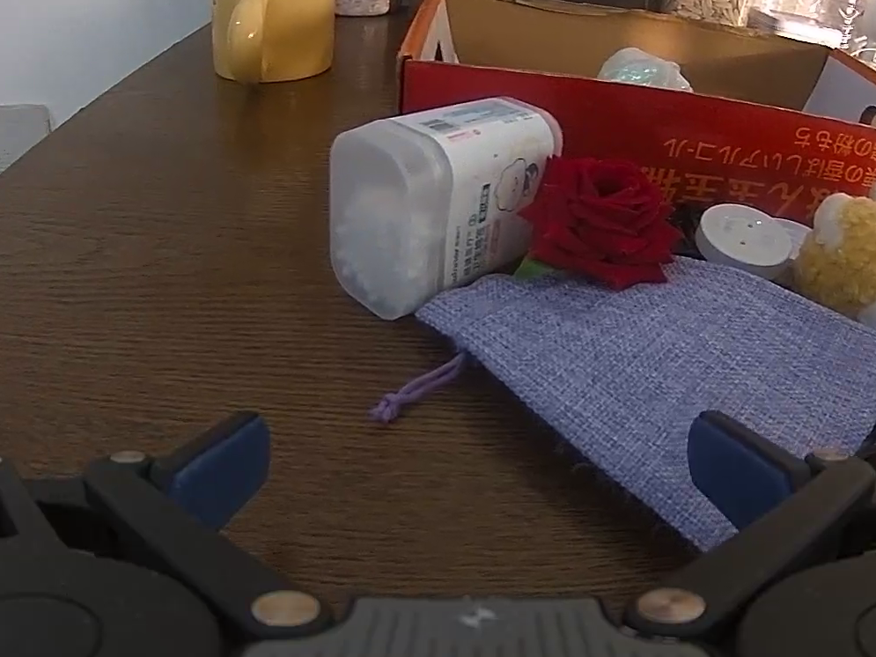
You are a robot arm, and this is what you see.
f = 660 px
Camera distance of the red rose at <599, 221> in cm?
21.8 cm.
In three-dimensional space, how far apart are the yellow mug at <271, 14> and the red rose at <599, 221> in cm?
31.1 cm.
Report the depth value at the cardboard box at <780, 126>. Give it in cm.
27.2 cm.
